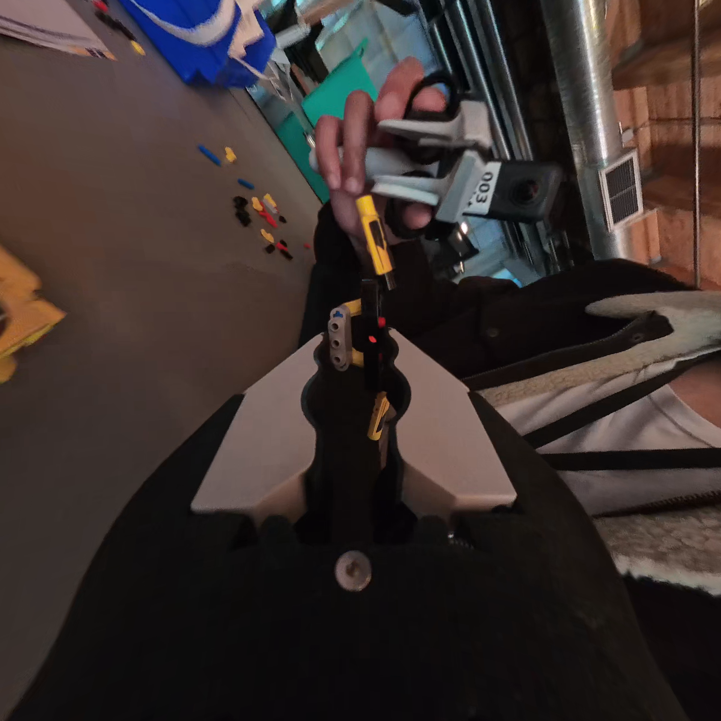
Which is closest to the camera between the spot at pixel column 633, row 186 and the spot at pixel column 436, row 499?
The spot at pixel column 436, row 499
Please give distance of the spot at pixel column 480, row 75 from the spot at pixel column 97, row 386. A rough figure will do.
646 cm
need distance the spot at pixel column 683, row 249 to the spot at pixel column 284, row 163
A rough figure will do.
491 cm
